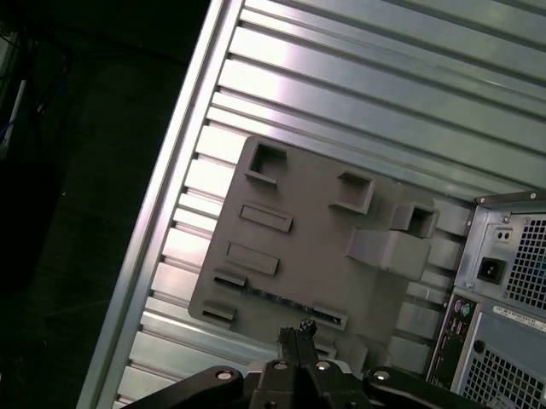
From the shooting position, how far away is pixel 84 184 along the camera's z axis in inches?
46.10

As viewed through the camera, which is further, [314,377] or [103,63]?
[103,63]

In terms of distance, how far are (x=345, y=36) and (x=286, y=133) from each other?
0.426 feet

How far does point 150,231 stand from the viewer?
1.221 ft

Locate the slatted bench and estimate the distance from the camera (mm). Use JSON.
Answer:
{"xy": [384, 102], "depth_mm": 375}

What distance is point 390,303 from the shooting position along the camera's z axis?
0.363m

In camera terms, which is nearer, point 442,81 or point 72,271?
point 442,81

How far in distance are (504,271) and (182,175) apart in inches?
13.25

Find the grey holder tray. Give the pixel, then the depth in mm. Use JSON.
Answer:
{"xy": [307, 231], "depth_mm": 363}

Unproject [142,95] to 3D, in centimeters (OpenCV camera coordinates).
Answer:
(-46.1, -39.5, 117.9)

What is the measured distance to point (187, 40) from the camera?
3.788 feet

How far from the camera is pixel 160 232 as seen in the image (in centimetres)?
36.9

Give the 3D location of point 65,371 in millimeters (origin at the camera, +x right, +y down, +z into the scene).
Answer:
(-712, 559, 1143)

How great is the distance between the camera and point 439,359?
344 mm

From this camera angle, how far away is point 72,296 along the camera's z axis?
1.155 meters

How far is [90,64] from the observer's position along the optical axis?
118.3 cm

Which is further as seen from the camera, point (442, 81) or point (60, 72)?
point (60, 72)

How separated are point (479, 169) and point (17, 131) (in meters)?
1.353

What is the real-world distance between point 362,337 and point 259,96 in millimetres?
285
